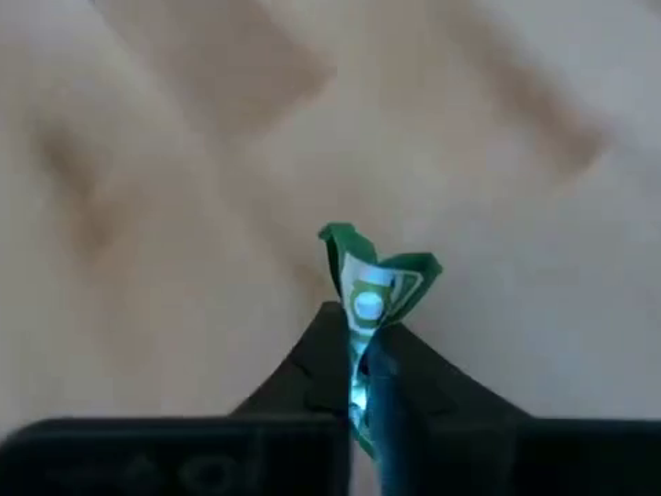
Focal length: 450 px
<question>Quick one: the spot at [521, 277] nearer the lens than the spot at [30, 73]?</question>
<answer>Yes.</answer>
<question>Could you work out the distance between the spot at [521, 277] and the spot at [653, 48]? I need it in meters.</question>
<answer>0.078</answer>
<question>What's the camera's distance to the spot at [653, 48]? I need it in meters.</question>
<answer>0.127</answer>
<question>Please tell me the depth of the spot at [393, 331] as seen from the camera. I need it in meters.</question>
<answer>0.093</answer>
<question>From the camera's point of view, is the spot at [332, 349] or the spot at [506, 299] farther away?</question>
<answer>spot at [506, 299]</answer>
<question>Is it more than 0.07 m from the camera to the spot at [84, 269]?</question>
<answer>Yes.</answer>
